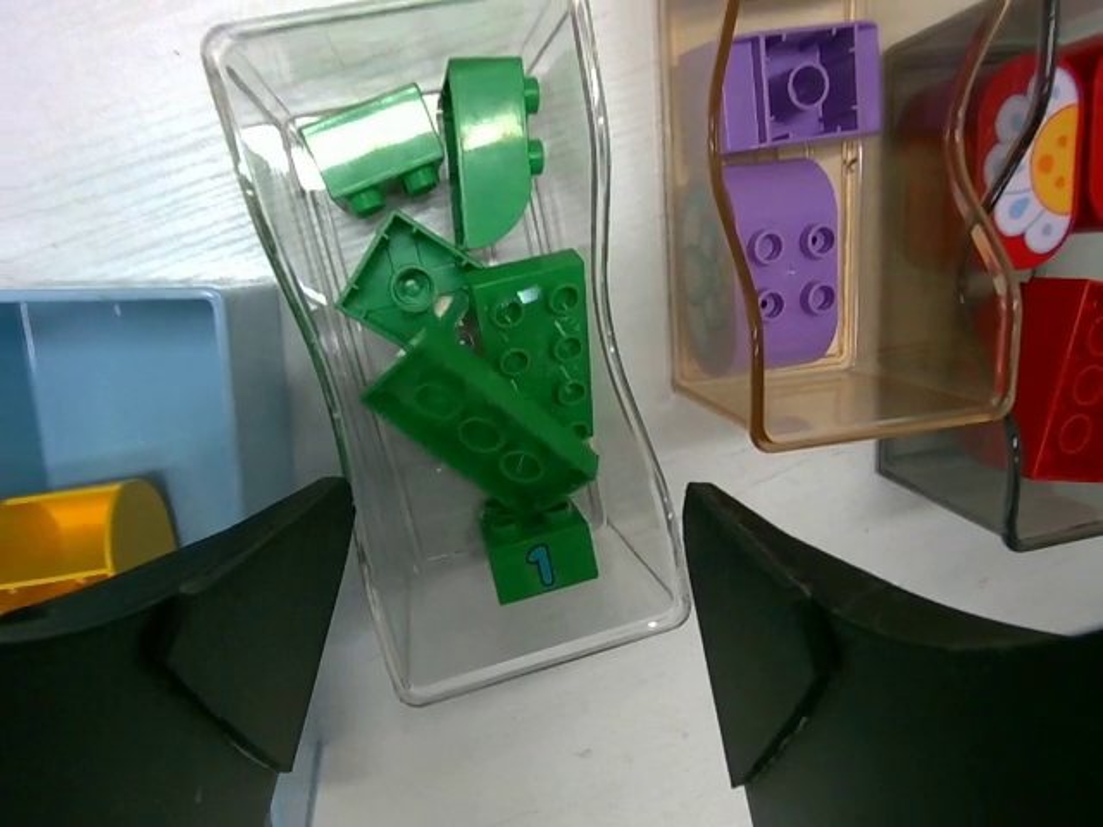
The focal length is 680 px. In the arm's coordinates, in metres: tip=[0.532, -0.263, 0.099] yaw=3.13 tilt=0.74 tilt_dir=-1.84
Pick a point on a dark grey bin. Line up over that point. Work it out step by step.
Dark grey bin: at (1034, 517)
Spot straight below the gripper: (483, 449)
Gap right in the image ~ 0.170 m
Gap up in the image ~ -0.024 m
Image right, in the arm's axes = (cos(yaw), sin(yaw)) = (cos(3.13), sin(3.13)) = (-1.000, 0.012)
Image up, in the arm's axes = (-sin(yaw), cos(yaw)) = (-0.012, -1.000)
Move = gap right * image right + gap up * image up = 0.170 * (-1.000, 0.012) + (-0.024) * (-0.012, -1.000) = (-0.170, 0.026) m
New position = tip + move = (0.532, -0.263) + (-0.170, 0.026) = (0.362, -0.237) m
Length of the move = sqrt((-0.170)**2 + 0.026**2) = 0.172 m
Lined up before the move (within 0.02 m)? 0.172 >= 0.02, so no
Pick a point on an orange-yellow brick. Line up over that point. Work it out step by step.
Orange-yellow brick: at (69, 534)
Spot straight below the gripper: (483, 449)
Gap right in the image ~ -0.110 m
Gap up in the image ~ -0.018 m
Image right, in the arm's axes = (cos(yaw), sin(yaw)) = (cos(3.13), sin(3.13)) = (-1.000, 0.012)
Image up, in the arm's axes = (-sin(yaw), cos(yaw)) = (-0.012, -1.000)
Move = gap right * image right + gap up * image up = -0.110 * (-1.000, 0.012) + (-0.018) * (-0.012, -1.000) = (0.110, 0.017) m
New position = tip + move = (0.532, -0.263) + (0.110, 0.017) = (0.642, -0.246) m
Length of the move = sqrt(0.110**2 + 0.017**2) = 0.111 m
Lined up before the move (within 0.02 m)? 0.111 >= 0.02, so no
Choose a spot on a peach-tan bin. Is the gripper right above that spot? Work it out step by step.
Peach-tan bin: at (862, 405)
Spot straight below the gripper: (483, 449)
Gap right in the image ~ 0.113 m
Gap up in the image ~ 0.011 m
Image right, in the arm's axes = (cos(yaw), sin(yaw)) = (cos(3.13), sin(3.13)) = (-1.000, 0.012)
Image up, in the arm's axes = (-sin(yaw), cos(yaw)) = (-0.012, -1.000)
Move = gap right * image right + gap up * image up = 0.113 * (-1.000, 0.012) + 0.011 * (-0.012, -1.000) = (-0.113, -0.010) m
New position = tip + move = (0.532, -0.263) + (-0.113, -0.010) = (0.419, -0.273) m
Length of the move = sqrt((-0.113)**2 + (-0.010)**2) = 0.113 m
Lined up (within 0.02 m)? 0.113 >= 0.02, so no
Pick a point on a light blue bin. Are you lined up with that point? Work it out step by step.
Light blue bin: at (121, 371)
Spot straight below the gripper: (483, 449)
Gap right in the image ~ -0.103 m
Gap up in the image ~ 0.022 m
Image right, in the arm's axes = (cos(yaw), sin(yaw)) = (cos(3.13), sin(3.13)) = (-1.000, 0.012)
Image up, in the arm's axes = (-sin(yaw), cos(yaw)) = (-0.012, -1.000)
Move = gap right * image right + gap up * image up = -0.103 * (-1.000, 0.012) + 0.022 * (-0.012, -1.000) = (0.103, -0.023) m
New position = tip + move = (0.532, -0.263) + (0.103, -0.023) = (0.635, -0.286) m
Length of the move = sqrt(0.103**2 + (-0.023)**2) = 0.106 m
Lined up (within 0.02 m)? 0.106 >= 0.02, so no
